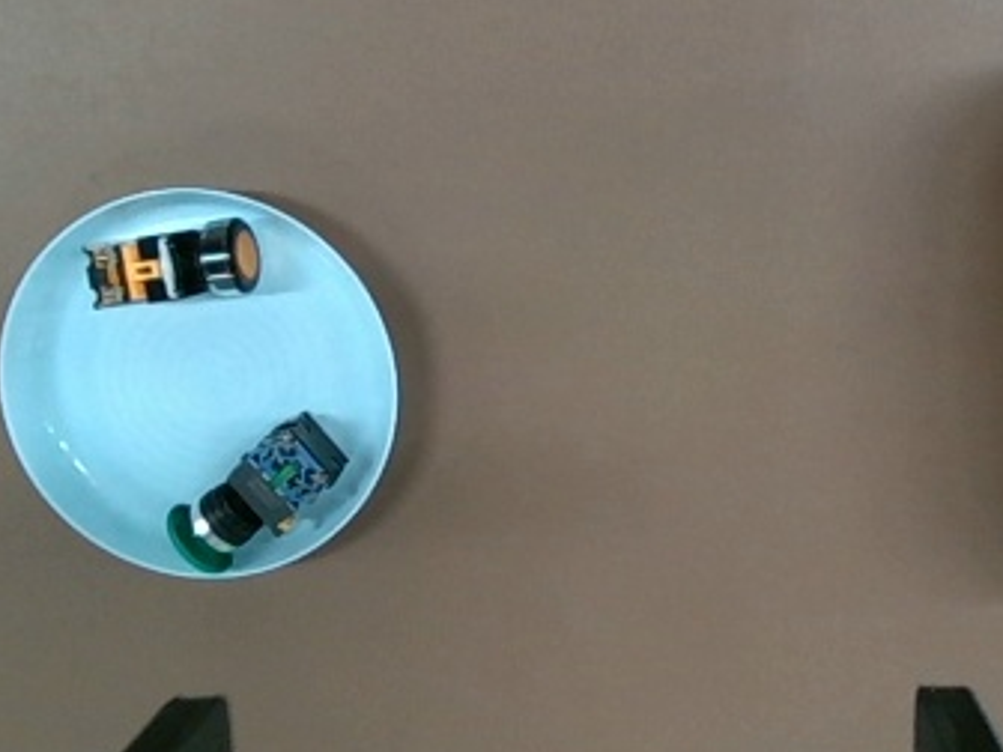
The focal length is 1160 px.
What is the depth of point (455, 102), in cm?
52.4
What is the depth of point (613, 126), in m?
0.525
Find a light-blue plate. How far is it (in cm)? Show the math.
Pixel: (129, 404)
Edges: (64, 518), (332, 250)
Size in pixels = sqrt((332 - 64)^2 + (518 - 250)^2) = 379 px
True size: about 18.4 cm
Depth = focal length * true size / size in pixels = 1160 * 18.4 / 379 = 56.3 cm
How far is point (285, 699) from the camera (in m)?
0.574
